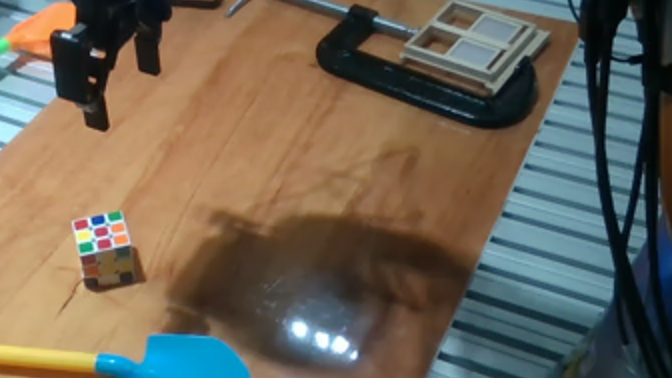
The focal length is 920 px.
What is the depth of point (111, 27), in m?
0.75
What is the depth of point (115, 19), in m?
0.75
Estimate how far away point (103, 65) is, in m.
0.76
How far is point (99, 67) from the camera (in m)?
0.76
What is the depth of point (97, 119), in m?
0.79
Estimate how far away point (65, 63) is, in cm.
73.5
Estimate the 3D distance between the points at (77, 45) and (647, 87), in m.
0.41
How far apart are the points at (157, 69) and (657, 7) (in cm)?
46.6
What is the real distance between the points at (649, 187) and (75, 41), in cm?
43.4
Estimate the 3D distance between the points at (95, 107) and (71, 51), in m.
0.06
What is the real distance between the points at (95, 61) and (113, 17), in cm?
3.9
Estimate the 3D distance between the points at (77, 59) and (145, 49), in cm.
13.0
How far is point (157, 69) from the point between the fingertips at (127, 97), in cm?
4.4
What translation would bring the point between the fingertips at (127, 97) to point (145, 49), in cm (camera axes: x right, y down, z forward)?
1.5, -4.6, 0.9
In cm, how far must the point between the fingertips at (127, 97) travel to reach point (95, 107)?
6.3
